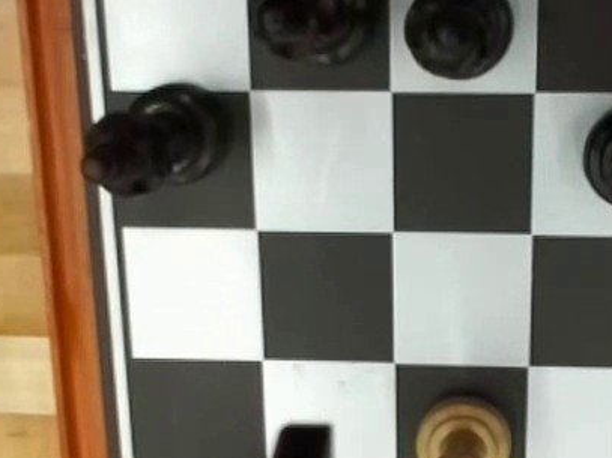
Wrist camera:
The spot at <30, 364> appears at a camera distance of three hundred sixty-nine millimetres.
The estimated depth of the spot at <590, 215> from the camera is three hundred six millimetres.
A straight line from the spot at <590, 215> to the spot at <551, 304> would be twenty-eight millimetres long.
In camera coordinates, the spot at <92, 174> has a depth of two hundred sixty-seven millimetres.
The straight-line distance between the spot at <131, 21> and the spot at <92, 174> is seventy millimetres.
The camera sees the spot at <313, 141> at a depth of three hundred eighteen millimetres.
